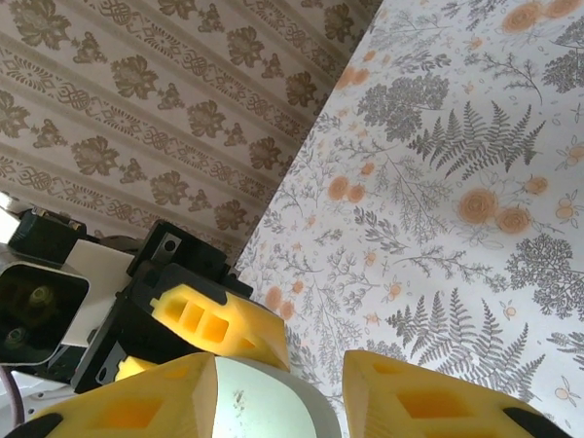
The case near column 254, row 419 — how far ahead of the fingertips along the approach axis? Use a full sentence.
The forward offset of the case near column 254, row 419 from the gripper's fingertips along the approach axis is 1.4 centimeters.
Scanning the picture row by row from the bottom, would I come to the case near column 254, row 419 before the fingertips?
Yes.
